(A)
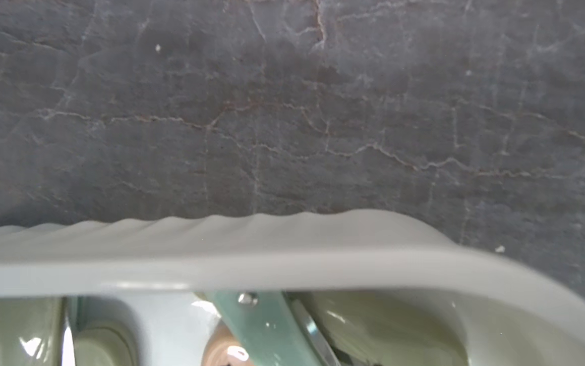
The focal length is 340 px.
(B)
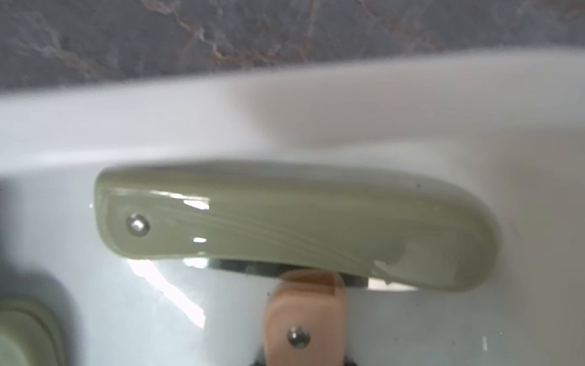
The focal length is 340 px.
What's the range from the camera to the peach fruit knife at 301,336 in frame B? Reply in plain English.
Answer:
Looks like 3.5 inches.
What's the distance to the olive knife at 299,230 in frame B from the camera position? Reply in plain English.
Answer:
About 3.5 inches from the camera.
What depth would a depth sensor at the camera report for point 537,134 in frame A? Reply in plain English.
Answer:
About 4.3 inches from the camera.
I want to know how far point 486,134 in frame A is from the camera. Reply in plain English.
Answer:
Estimated at 4.4 inches.
